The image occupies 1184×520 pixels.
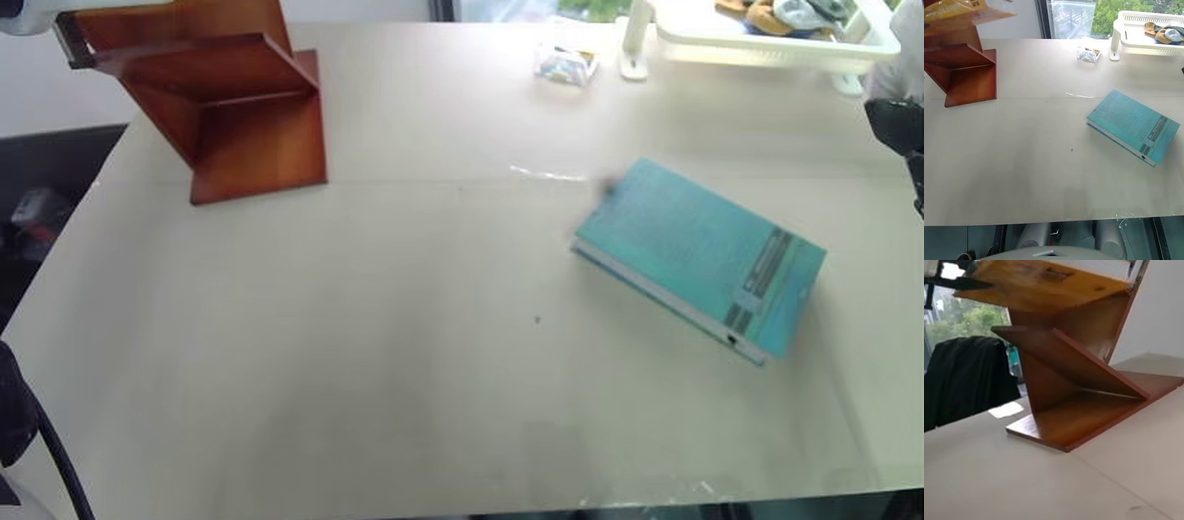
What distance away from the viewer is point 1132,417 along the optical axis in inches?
26.21

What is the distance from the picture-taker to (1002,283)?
1.866 feet

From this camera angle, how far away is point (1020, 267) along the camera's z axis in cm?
51.3

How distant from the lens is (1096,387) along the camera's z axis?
761 mm

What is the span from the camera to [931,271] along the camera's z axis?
21.05 inches

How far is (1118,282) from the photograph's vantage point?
570 millimetres

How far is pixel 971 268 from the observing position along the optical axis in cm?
55.7

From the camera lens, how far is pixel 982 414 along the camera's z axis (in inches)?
33.85

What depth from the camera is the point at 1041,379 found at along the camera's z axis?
2.532 ft
